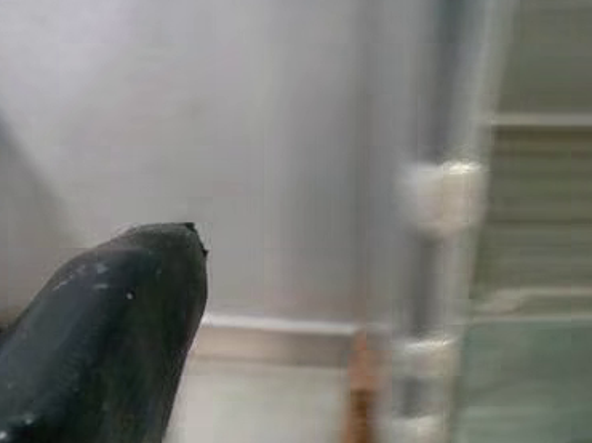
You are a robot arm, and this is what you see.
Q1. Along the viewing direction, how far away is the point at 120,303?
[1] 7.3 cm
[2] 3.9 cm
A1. 1

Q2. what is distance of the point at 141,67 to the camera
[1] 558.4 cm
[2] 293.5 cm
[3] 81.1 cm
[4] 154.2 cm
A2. 3

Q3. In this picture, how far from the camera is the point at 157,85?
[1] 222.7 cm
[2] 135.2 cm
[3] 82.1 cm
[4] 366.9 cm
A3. 3

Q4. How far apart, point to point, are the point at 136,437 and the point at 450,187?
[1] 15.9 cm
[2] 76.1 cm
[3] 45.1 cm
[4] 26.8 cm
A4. 4

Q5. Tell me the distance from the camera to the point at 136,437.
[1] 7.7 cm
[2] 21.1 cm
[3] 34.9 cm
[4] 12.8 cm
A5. 1

